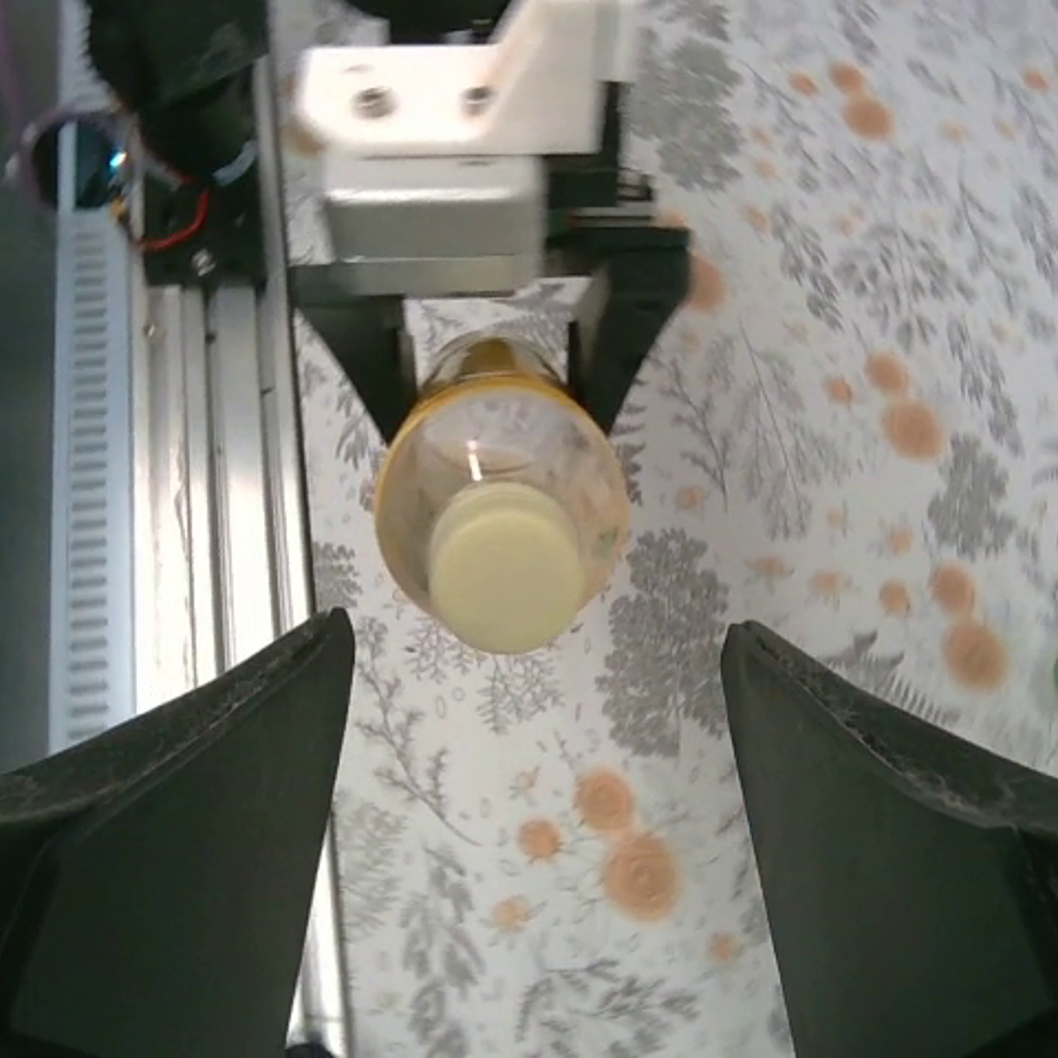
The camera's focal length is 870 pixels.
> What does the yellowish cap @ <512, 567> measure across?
2.9 cm
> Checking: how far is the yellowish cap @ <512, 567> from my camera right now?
Estimated at 16.2 cm.
